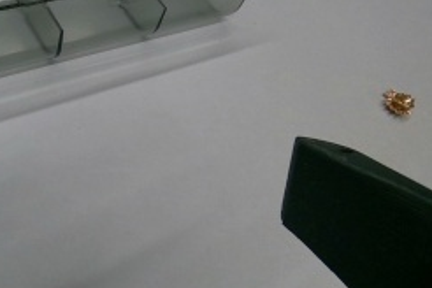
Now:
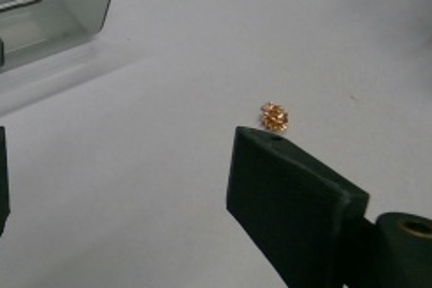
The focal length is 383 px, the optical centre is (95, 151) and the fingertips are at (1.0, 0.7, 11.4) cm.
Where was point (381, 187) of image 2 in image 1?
out of view
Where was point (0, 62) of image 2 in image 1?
[155, 27]
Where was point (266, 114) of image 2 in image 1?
[390, 100]
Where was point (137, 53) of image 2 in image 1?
[264, 36]
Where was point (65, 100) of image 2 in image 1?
[205, 70]
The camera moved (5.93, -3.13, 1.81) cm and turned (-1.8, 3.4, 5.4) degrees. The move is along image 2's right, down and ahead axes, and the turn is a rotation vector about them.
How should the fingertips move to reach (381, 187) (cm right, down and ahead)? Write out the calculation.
Match in image 1: out of view, so can't triangulate
Estimated depth ≈ 20.6 cm
Right of the camera ≈ 15.6 cm
Down from the camera ≈ 1.9 cm
Offset = (right, down, depth) − fingertips = (15.6, 1.9, 20.6) − (1.0, 0.7, 11.4) = (14.6, 1.2, 9.2) cm
Between the fingers? no
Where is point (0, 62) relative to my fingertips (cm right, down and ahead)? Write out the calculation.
Match in image 1: (155, 27)
Lens distortion: small
Corrected for the turn = (155, 27) rotated by (1.8, -3.4, -5.4) degrees = (120, 10)
Shift in x = 120 − 0 = 120 px
Pixels from centre = 120 − 95 = 25 px
Depth = (focal length × move right − pixels from centre × move ahead) / shift = (383 × 5.93 − 25 × 1.81) / 120 = (2271.19 − 45.25) / 120 = 2225.94 / 120 = 18.5 cm
Right of the camera = (x − centre x) × depth / focal length = (0 − 95) × 18.5 / 383 = -4.6 cm
Down from the camera = (y − centre y) × depth / focal length = (62 − 151) × 18.5 / 383 = -4.3 cm
Offset = (right, down, depth) − fingertips = (-4.6, -4.3, 18.5) − (1.0, 0.7, 11.4) = (-5.6, -5.0, 7.1) cm
Between the fingers? no
